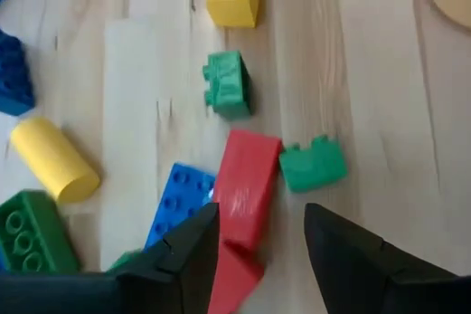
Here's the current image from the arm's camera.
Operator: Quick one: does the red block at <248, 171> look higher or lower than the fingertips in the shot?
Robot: In the shot, the red block at <248, 171> appears higher than the fingertips.
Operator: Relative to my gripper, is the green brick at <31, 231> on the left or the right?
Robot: Left, judging by the image.
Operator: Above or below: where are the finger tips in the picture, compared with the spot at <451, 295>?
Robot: In the picture, the finger tips are above the spot at <451, 295>.
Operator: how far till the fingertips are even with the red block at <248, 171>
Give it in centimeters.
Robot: About 5.4cm.
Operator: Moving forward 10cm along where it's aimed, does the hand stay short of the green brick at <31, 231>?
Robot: No
